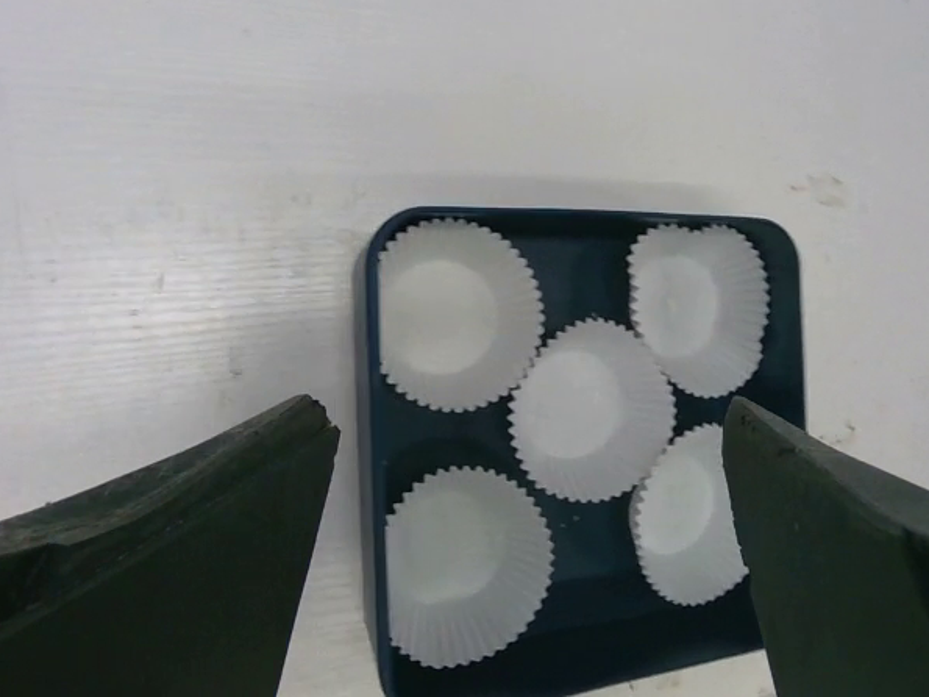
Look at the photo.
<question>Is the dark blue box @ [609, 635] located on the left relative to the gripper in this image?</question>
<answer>Nope.</answer>
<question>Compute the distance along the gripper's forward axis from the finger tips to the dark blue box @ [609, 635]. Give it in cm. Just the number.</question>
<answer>0.8</answer>
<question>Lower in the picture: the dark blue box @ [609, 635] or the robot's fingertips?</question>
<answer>The dark blue box @ [609, 635].</answer>
